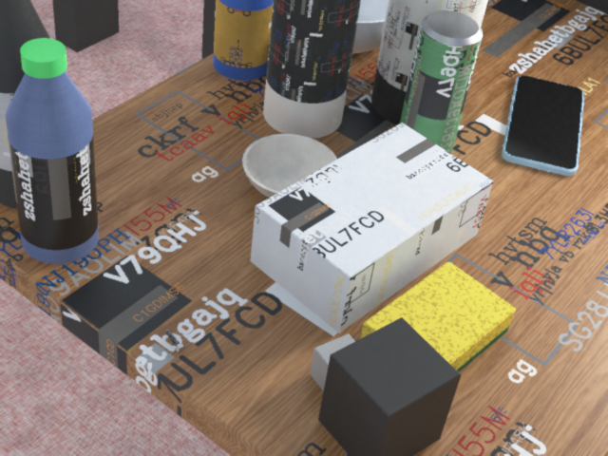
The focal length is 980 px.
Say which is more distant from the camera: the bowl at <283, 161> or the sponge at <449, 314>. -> bowl
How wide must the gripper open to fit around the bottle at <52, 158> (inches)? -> 2.3
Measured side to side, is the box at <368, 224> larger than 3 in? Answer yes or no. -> yes
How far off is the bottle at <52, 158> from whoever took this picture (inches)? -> 27.1
